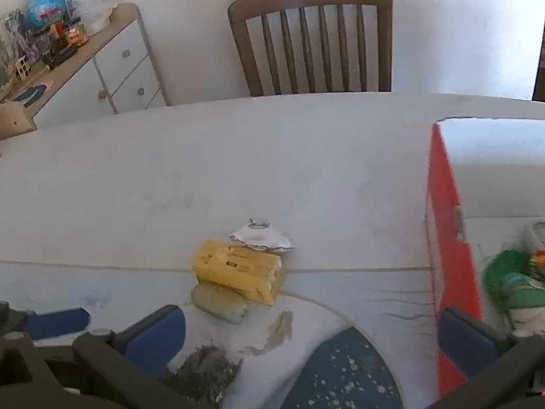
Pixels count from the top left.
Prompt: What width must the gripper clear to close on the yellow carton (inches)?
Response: 1.4 inches.

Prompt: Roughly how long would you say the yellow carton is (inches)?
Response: 3.1 inches.

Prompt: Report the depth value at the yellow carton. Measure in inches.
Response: 12.1 inches.

